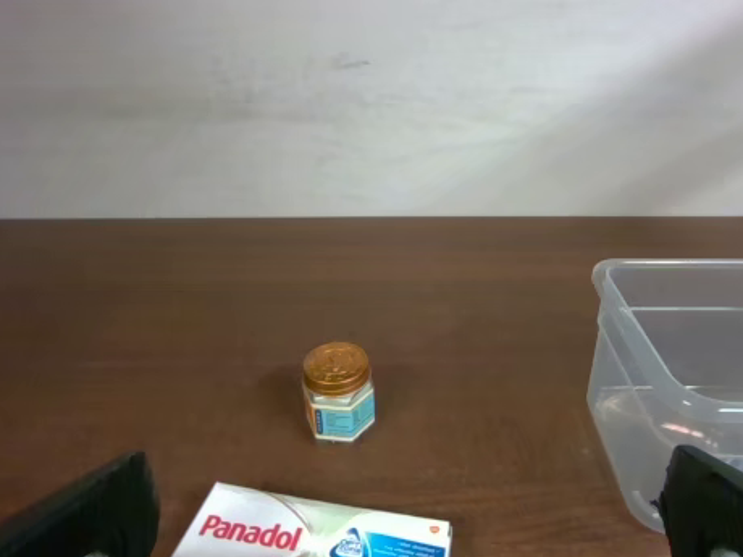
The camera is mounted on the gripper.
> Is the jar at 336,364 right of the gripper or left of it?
Left
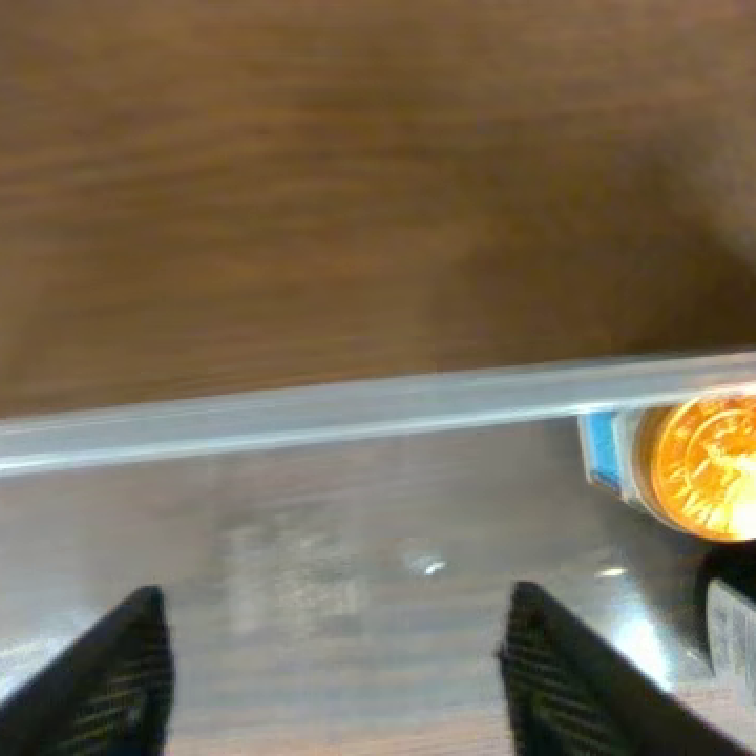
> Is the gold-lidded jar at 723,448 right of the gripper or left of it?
Right
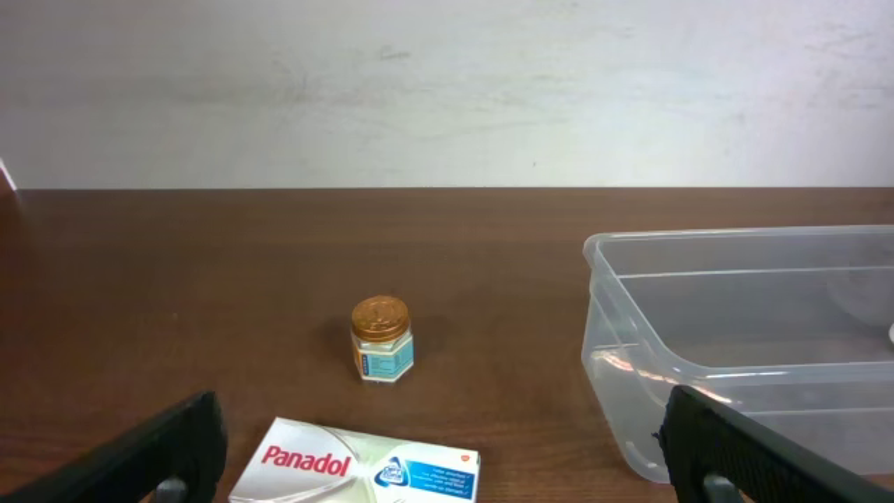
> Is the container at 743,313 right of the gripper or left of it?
Right
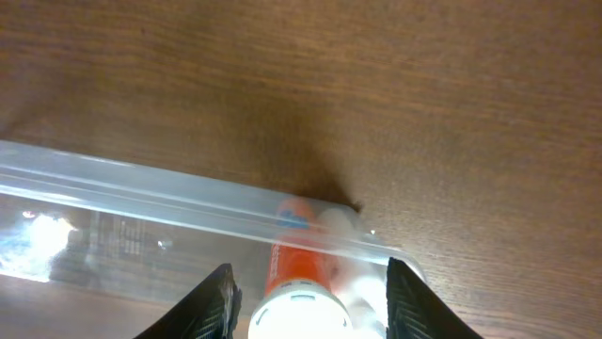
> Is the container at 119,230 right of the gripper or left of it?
Left
